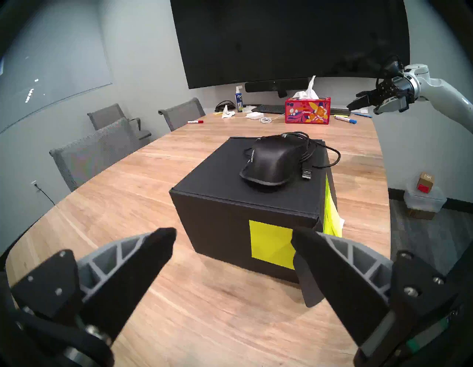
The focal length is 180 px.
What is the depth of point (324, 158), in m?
0.29
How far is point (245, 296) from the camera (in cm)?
26.8
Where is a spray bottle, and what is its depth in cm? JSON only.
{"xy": [238, 100], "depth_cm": 132.9}
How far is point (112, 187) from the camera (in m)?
0.63
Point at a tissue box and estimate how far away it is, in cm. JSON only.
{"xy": [307, 112], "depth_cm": 89.2}
